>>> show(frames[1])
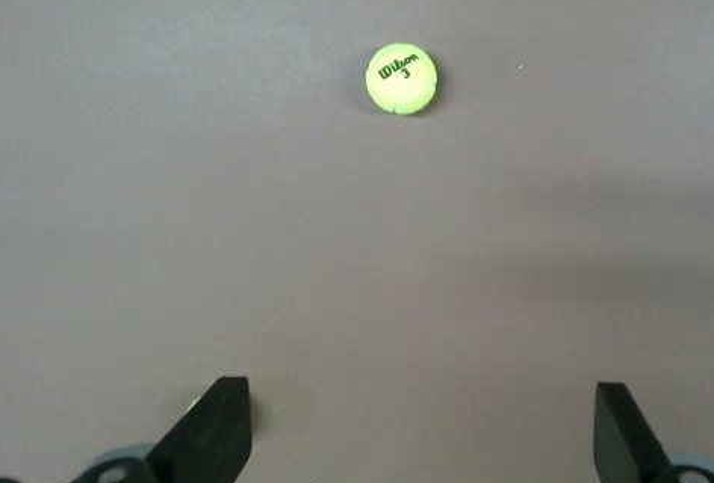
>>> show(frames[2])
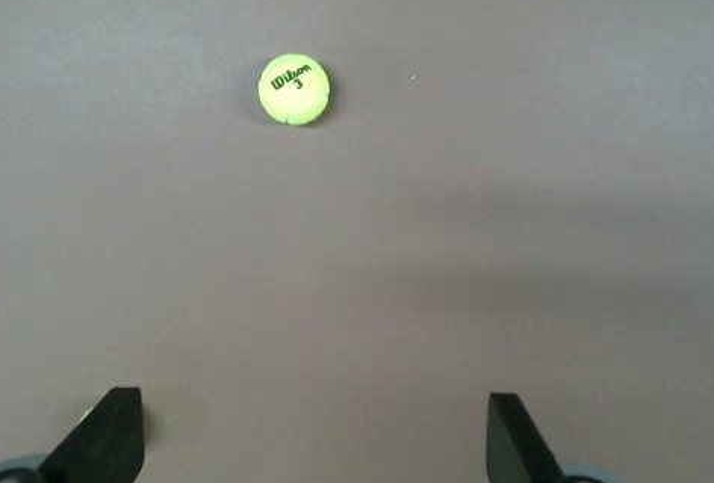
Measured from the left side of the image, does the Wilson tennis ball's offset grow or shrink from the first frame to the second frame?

shrink

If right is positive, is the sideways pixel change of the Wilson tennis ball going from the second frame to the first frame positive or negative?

positive

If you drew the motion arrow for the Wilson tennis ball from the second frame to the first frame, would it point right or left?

right

